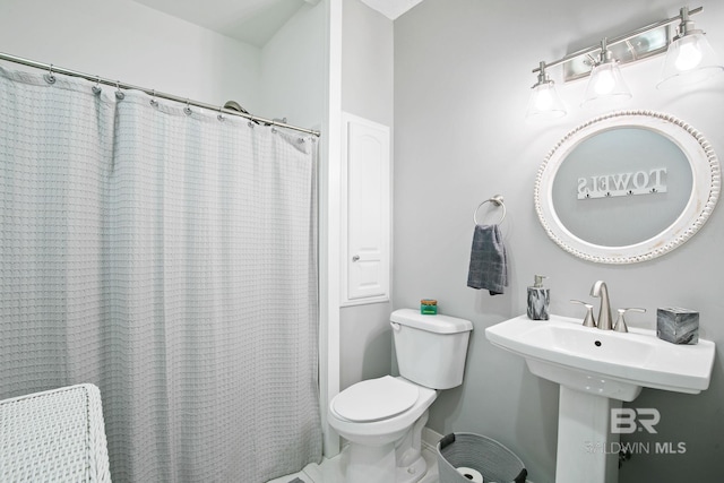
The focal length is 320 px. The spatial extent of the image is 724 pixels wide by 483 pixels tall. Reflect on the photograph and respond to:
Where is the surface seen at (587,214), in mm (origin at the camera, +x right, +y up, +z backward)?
(908, 109, -1281)

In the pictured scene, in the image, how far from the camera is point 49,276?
1.10m

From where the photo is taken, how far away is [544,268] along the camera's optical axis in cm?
139

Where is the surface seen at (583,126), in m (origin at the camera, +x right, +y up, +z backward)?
(0.88, 0.46, -1.27)

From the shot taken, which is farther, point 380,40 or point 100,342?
point 380,40

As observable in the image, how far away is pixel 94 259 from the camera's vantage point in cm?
118

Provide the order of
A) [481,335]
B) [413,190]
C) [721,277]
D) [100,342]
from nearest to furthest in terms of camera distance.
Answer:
1. [721,277]
2. [100,342]
3. [481,335]
4. [413,190]

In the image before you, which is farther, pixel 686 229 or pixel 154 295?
pixel 154 295

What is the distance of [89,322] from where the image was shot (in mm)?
1165

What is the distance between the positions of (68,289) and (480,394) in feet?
5.88

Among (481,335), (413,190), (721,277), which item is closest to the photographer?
(721,277)

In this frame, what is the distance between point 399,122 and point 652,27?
46.7 inches

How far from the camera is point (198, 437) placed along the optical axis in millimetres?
1329

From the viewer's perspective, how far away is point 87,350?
1.16 metres

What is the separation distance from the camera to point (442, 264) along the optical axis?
5.80ft

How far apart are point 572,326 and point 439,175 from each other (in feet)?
3.18

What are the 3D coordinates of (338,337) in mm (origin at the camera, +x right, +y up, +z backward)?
(-127, -528, -1749)

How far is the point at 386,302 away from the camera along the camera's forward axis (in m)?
2.01

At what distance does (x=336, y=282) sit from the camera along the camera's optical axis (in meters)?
1.74

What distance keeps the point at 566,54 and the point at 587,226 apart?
2.40 ft

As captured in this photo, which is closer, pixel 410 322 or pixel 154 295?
pixel 154 295

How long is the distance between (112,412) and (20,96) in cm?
115

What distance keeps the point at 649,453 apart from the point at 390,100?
2.07 m
